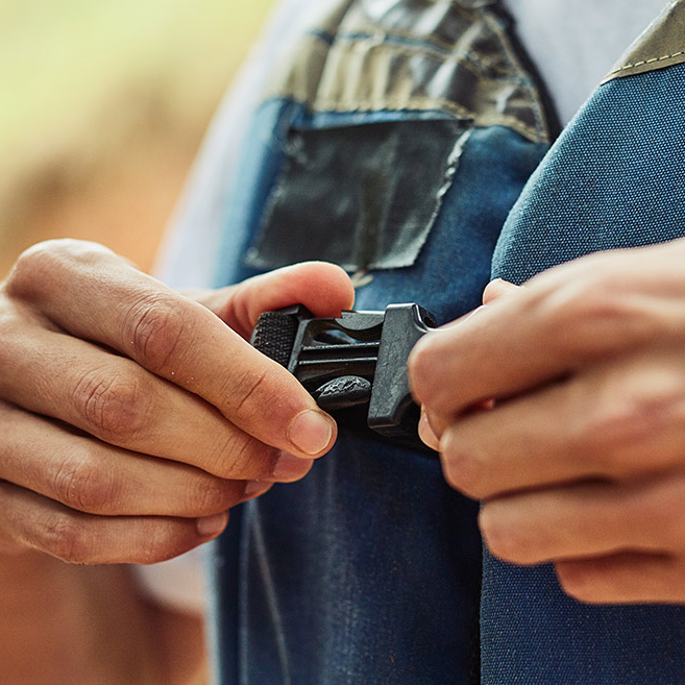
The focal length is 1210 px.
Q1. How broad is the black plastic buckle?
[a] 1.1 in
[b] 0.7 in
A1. [a]

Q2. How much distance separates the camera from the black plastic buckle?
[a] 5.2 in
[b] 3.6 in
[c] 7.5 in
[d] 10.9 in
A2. [d]

